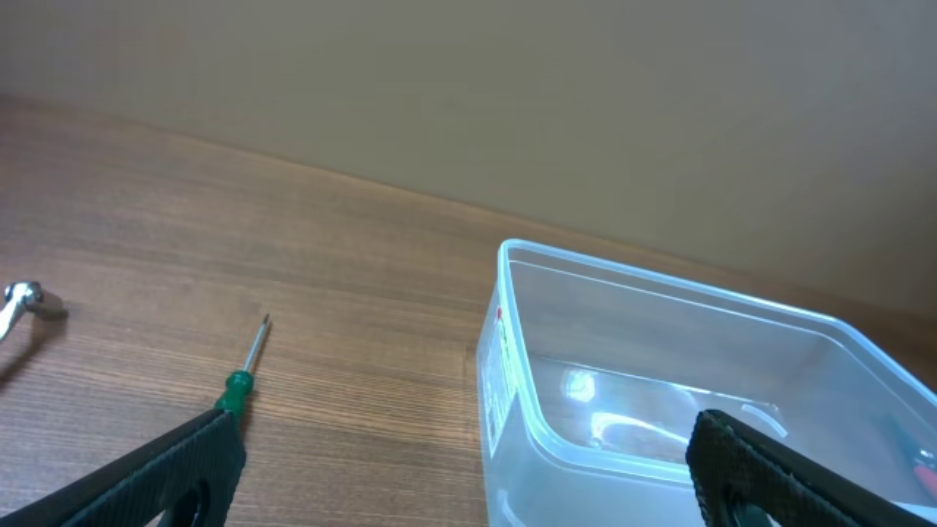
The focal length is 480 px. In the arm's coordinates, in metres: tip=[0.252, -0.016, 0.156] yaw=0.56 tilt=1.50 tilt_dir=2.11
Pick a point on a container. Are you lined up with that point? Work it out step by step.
Container: at (622, 346)
Spot straight below the gripper: below the picture
Error right in the picture ≈ 0.169 m
Error up in the picture ≈ 0.233 m
Picture right, in the arm's axes = (cos(yaw), sin(yaw)) = (cos(0.56), sin(0.56)) = (0.847, 0.531)
Picture up, in the arm's axes = (-sin(yaw), cos(yaw)) = (-0.531, 0.847)
Move = error right × picture right + error up × picture up = 0.169 × (0.847, 0.531) + 0.233 × (-0.531, 0.847) = (0.019, 0.287) m
New position = tip + move = (0.252, -0.016) + (0.019, 0.287) = (0.271, 0.271) m
Length of the move = √(0.019² + 0.287²) = 0.288 m
Lined up (within 0.02 m)? 0.288 ≥ 0.02, so no
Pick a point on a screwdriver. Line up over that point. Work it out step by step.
Screwdriver: at (239, 385)
Spot straight below the gripper: below the picture
Error right in the picture ≈ -0.093 m
Error up in the picture ≈ 0.136 m
Picture right, in the arm's axes = (cos(yaw), sin(yaw)) = (cos(0.56), sin(0.56)) = (0.847, 0.531)
Picture up, in the arm's axes = (-sin(yaw), cos(yaw)) = (-0.531, 0.847)
Move = error right × picture right + error up × picture up = -0.093 × (0.847, 0.531) + 0.136 × (-0.531, 0.847) = (-0.151, 0.066) m
New position = tip + move = (0.252, -0.016) + (-0.151, 0.066) = (0.101, 0.050) m
Length of the move = √((-0.151)² + 0.066²) = 0.165 m
Lined up to begin with (within 0.02 m)? 0.165 ≥ 0.02, so no
